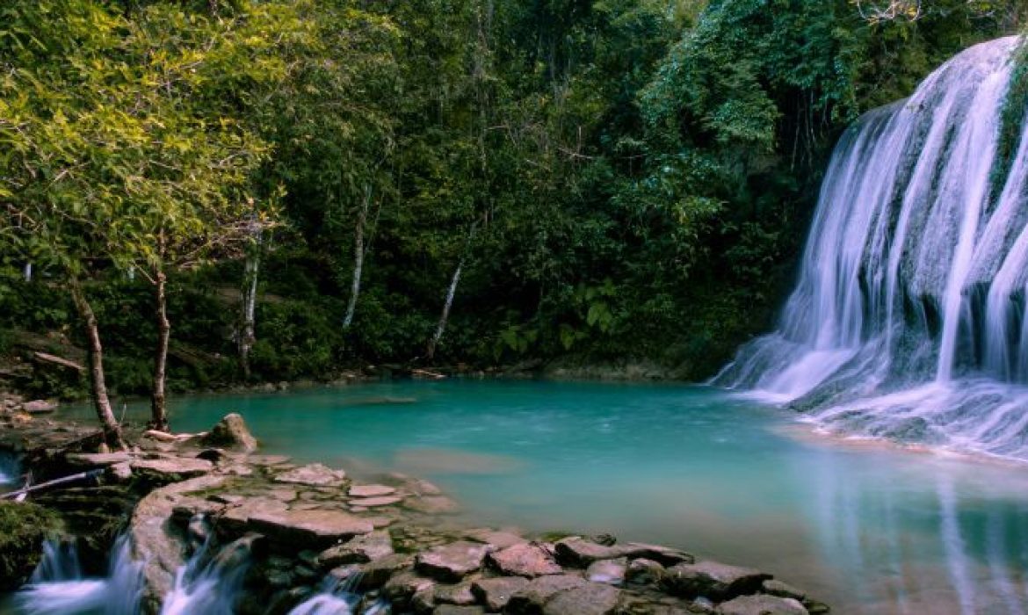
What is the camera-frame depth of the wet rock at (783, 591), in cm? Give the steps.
Edges: (761, 584), (806, 594)
True size parallel to the image plane ≈ 24.7 cm
Apparent size = √((806 − 761)² + (594 − 584)²) = 46 px
Focal length ≈ 780 px
Depth = focal length × true size / apparent size = 780 × 24.7 / 46 = 418.8 cm
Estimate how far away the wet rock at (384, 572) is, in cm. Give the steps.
Edges: (359, 581), (413, 560)
True size parallel to the image plane ≈ 34.9 cm
Apparent size = √((413 − 359)² + (581 − 560)²) = 58 px
Depth = focal length × true size / apparent size = 780 × 34.9 / 58 = 469.3 cm
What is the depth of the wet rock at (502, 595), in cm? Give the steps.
Edges: (471, 587), (529, 582)
True size parallel to the image plane ≈ 31.3 cm
Apparent size = √((529 − 471)² + (587 − 582)²) = 58 px
Depth = focal length × true size / apparent size = 780 × 31.3 / 58 = 420.9 cm
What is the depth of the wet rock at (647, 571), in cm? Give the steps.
Edges: (625, 571), (664, 571)
True size parallel to the image plane ≈ 21.9 cm
Apparent size = 664 − 625 = 39 px
Depth = focal length × true size / apparent size = 780 × 21.9 / 39 = 438.0 cm
